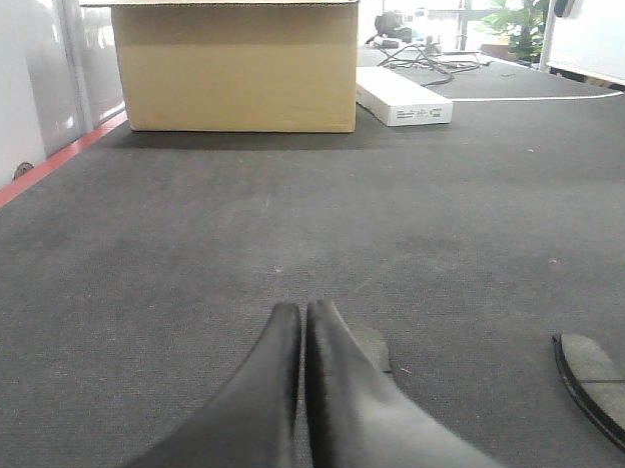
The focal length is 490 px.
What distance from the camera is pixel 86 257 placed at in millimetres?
511

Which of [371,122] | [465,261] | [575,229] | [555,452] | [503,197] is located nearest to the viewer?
[555,452]

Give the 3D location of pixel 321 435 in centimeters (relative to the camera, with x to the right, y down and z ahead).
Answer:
(0.1, 3.1, 7.7)

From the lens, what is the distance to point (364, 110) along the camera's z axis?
1.179 meters

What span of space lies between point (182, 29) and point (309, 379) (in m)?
0.917

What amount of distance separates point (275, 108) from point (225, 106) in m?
0.098

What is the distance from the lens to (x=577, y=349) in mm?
363

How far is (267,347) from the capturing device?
0.319 ft

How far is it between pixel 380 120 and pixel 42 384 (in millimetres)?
878

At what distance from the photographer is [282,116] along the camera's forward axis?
3.158 ft

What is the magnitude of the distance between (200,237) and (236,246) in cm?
5.0

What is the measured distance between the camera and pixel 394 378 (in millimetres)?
353

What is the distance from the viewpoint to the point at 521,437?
1.014 feet

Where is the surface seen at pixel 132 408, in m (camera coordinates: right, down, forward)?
(-0.118, 0.114, 0.328)

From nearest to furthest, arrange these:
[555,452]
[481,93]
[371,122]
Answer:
[555,452] < [371,122] < [481,93]

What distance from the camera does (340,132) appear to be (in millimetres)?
977

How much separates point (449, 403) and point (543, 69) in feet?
5.951

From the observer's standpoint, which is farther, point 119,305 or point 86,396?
point 119,305

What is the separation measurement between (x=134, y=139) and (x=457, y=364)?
2.543 ft

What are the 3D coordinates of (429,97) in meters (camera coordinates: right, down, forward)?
(0.255, -0.299, 1.075)

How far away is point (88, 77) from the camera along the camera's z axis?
1.060m

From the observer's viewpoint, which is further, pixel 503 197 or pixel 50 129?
pixel 50 129

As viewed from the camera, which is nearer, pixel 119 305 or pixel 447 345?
pixel 447 345
